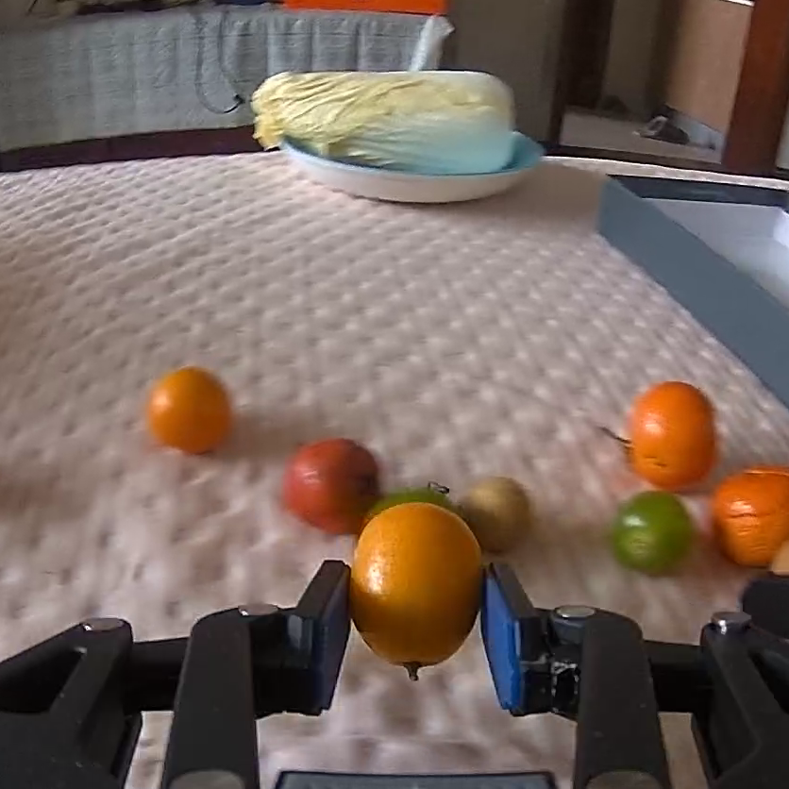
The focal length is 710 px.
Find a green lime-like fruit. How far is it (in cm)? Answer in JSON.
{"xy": [651, 531], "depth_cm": 20.7}
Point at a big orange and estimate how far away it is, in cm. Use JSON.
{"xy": [415, 583], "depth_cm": 13.8}
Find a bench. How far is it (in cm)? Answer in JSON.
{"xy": [61, 314], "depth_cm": 32.4}
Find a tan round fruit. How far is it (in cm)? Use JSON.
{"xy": [497, 512], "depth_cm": 21.3}
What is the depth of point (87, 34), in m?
1.429
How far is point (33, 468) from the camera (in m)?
0.232
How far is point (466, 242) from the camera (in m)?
0.430
